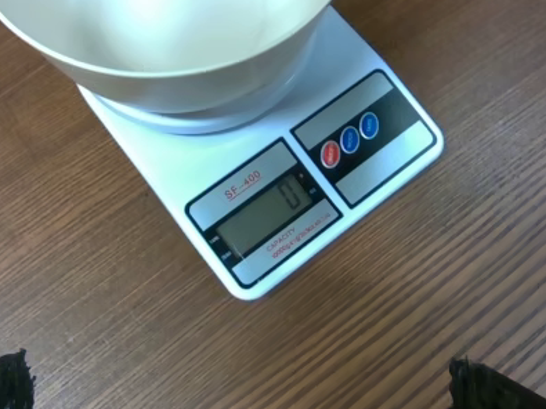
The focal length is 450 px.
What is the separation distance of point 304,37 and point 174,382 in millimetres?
183

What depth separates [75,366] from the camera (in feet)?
0.762

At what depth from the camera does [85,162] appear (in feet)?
0.868

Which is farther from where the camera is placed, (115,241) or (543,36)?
(543,36)

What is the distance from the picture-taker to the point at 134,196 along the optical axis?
260 mm

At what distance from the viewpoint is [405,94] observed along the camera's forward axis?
26.6cm

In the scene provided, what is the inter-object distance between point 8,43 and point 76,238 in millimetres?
140

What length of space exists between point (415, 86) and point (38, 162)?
239mm

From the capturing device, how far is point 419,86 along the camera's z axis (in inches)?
11.54

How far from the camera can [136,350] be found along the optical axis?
237 millimetres

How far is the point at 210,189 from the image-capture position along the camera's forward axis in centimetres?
24.1

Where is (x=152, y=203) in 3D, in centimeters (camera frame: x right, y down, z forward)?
(-7.1, 0.0, 26.0)

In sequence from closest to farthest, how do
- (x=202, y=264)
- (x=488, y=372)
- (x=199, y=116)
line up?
(x=488, y=372), (x=199, y=116), (x=202, y=264)

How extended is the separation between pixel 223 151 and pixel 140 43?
0.244 feet

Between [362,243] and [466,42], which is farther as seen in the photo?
[466,42]

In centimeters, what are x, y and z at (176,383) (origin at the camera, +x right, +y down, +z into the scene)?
(-5.2, 9.6, 23.4)

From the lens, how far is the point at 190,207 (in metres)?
0.238

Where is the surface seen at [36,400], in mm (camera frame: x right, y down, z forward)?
(-126, 104, 226)

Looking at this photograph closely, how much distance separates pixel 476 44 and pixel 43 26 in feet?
0.854

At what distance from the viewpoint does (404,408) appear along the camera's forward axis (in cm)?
23.9

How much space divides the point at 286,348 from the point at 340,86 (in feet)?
0.496

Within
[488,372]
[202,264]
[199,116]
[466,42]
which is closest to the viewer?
[488,372]
